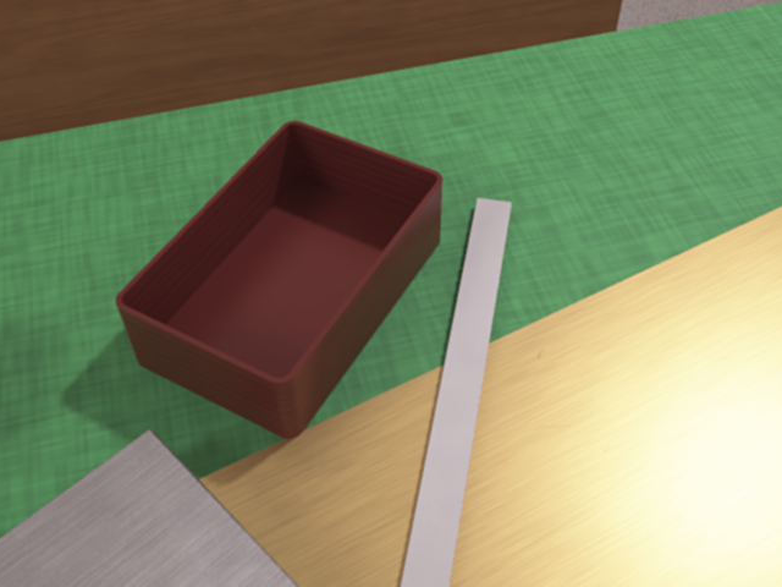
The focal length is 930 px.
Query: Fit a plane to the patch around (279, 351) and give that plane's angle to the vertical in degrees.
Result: around 90 degrees
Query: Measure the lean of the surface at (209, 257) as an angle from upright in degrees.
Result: around 0 degrees
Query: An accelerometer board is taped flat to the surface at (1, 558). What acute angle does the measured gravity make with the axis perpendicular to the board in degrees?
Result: around 0 degrees
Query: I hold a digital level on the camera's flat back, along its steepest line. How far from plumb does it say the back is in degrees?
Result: around 50 degrees
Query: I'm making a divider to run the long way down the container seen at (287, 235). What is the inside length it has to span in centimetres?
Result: around 10.2 cm
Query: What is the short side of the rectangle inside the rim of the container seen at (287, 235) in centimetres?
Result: around 6.4 cm
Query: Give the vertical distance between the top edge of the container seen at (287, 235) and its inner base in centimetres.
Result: around 2.9 cm
